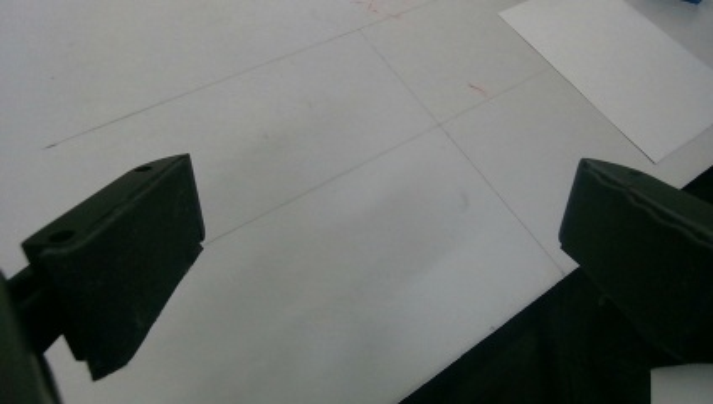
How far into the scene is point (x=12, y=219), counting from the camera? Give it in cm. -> 17.5
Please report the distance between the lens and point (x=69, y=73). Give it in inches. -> 8.5
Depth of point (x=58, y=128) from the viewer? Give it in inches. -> 7.8
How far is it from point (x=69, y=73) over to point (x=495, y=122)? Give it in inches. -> 10.1
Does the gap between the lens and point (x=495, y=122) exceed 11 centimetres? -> yes
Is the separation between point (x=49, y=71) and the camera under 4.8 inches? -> no
